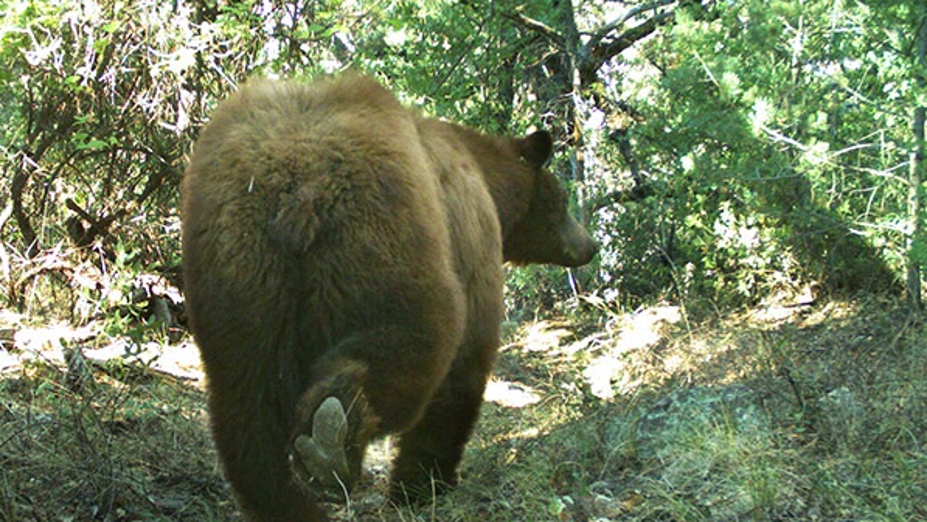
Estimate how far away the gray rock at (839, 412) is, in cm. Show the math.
Edges: (843, 385), (843, 438)
Physical size ~ 26.0 cm
Size in the image = 438 - 385 = 53 px
Focal length ~ 900 px
Distance from the camera = focal length * physical size / size in the image = 900 * 26.0 / 53 = 441.5 cm
